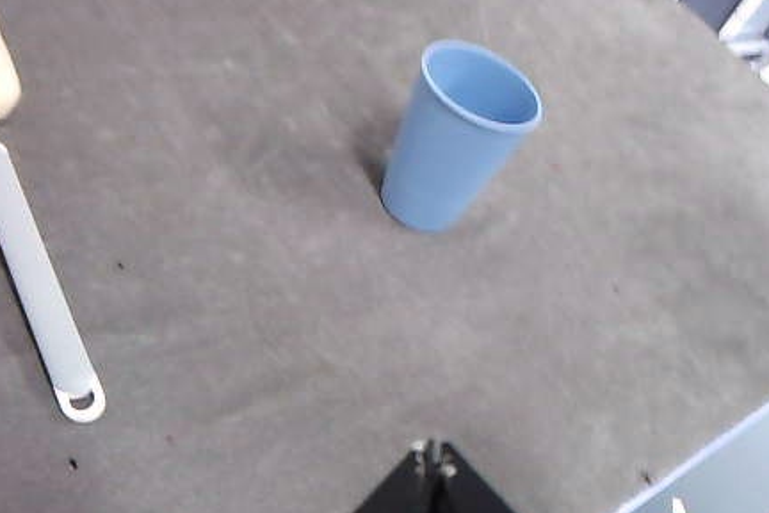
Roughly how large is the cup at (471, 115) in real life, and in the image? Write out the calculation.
Real size ≈ 12.4 cm
Edge pixels: (434, 231), (492, 53)
Apparent size = √((492 − 434)² + (231 − 53)²) = 187 px
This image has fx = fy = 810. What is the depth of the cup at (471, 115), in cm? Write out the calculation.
Distance from the camera = focal length × real size ÷ apparent size = 810 × 12.4 ÷ 187 = 53.7 cm
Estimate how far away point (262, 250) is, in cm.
48.9
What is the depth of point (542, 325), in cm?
54.7
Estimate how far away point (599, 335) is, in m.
0.56
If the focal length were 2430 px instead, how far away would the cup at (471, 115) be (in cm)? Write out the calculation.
Distance from the camera = focal length × real size ÷ apparent size = 2430 × 12.4 ÷ 187 = 161.1 cm
